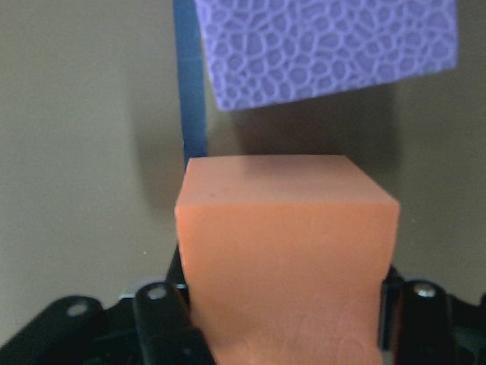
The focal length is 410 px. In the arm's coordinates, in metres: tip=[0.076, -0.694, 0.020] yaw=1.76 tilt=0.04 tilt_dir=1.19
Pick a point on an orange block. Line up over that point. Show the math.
Orange block: at (286, 236)
Where the gripper would land: (275, 251)
Offset right in the picture ≈ 0.000 m
Offset up in the picture ≈ 0.025 m
Picture right, in the arm's axes = (cos(yaw), sin(yaw)) = (cos(1.76), sin(1.76)) = (-0.188, 0.982)
Picture up, in the arm's axes = (-sin(yaw), cos(yaw)) = (-0.982, -0.188)
Move = offset right * picture right + offset up * picture up = 0.000 * (-0.188, 0.982) + 0.025 * (-0.982, -0.188) = (-0.025, -0.005) m
New position = tip + move = (0.076, -0.694) + (-0.025, -0.005) = (0.051, -0.699) m
Length of the move = sqrt((-0.025)^2 + (-0.005)^2) = 0.025 m
Already lined up (within 0.02 m)? 0.025 >= 0.02, so no
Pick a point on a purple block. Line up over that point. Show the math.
Purple block: at (305, 19)
Where the gripper would land: (275, 251)
Offset right in the picture ≈ 0.002 m
Offset up in the picture ≈ 0.082 m
Picture right, in the arm's axes = (cos(yaw), sin(yaw)) = (cos(1.76), sin(1.76)) = (-0.188, 0.982)
Picture up, in the arm's axes = (-sin(yaw), cos(yaw)) = (-0.982, -0.188)
Move = offset right * picture right + offset up * picture up = 0.002 * (-0.188, 0.982) + 0.082 * (-0.982, -0.188) = (-0.081, -0.013) m
New position = tip + move = (0.076, -0.694) + (-0.081, -0.013) = (-0.005, -0.707) m
Length of the move = sqrt((-0.081)^2 + (-0.013)^2) = 0.082 m
Already lined up (within 0.02 m)? 0.082 >= 0.02, so no
